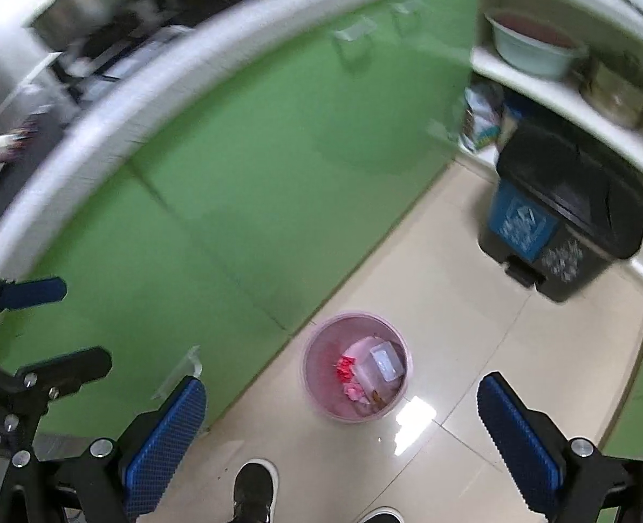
<question>How far is the pale plastic container @ x=383, y=363 from the spot at pixel x=341, y=103?</question>
<answer>56.1cm</answer>
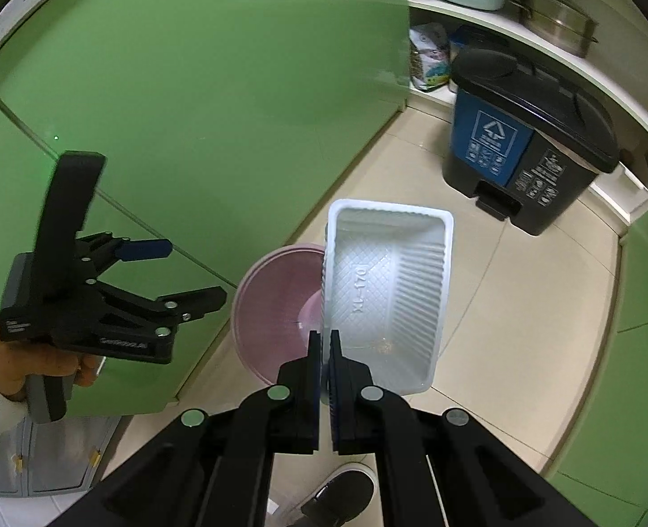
<question>How far is the spot at pixel x=512, y=393 from the white ribbed plastic tray @ x=388, y=295?</question>
<answer>61.3cm</answer>
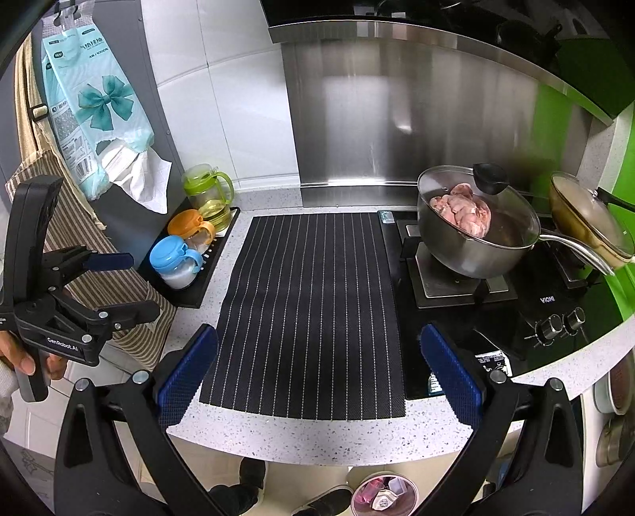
<question>How far is the black striped mat @ x=313, y=314 from the blue-lidded jar @ x=174, y=261?</question>
<answer>27.6cm</answer>
